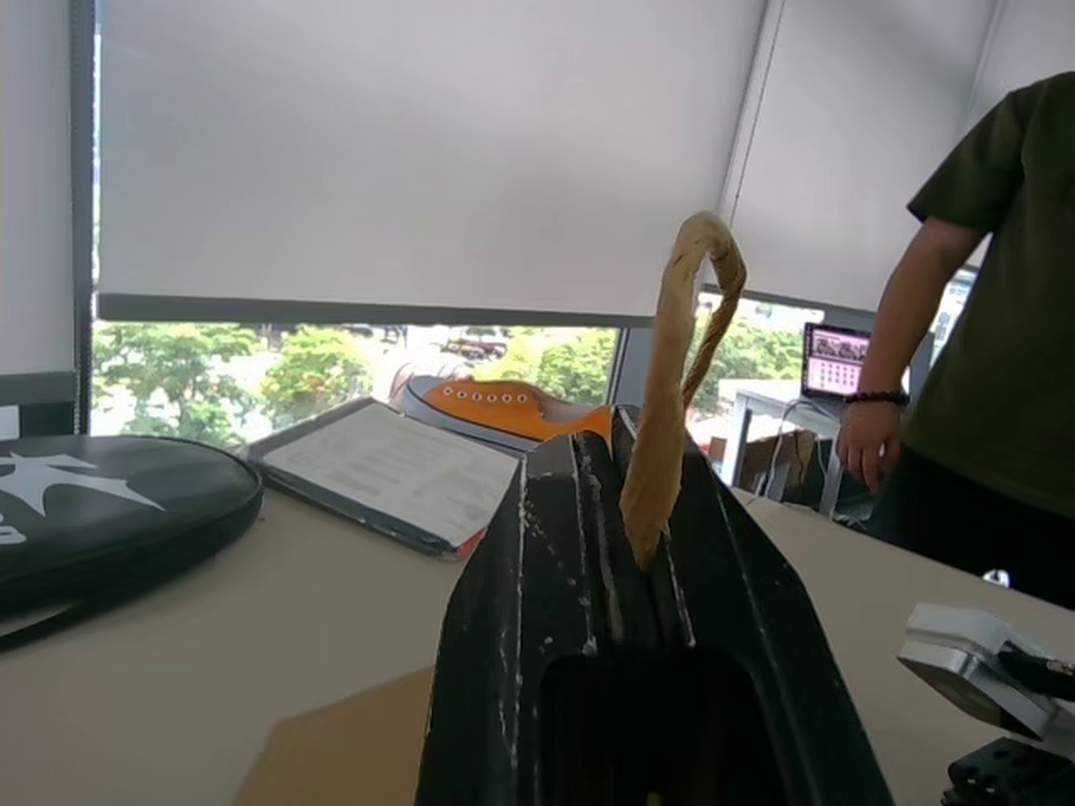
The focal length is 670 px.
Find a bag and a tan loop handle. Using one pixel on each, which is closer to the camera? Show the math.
Bag: at (106, 516), depth ≈ 40.9 cm
Tan loop handle: at (650, 487), depth ≈ 6.5 cm
Comparison: 6.5 < 40.9
Answer: tan loop handle
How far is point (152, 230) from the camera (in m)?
0.656
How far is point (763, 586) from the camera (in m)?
0.061
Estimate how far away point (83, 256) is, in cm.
58.6
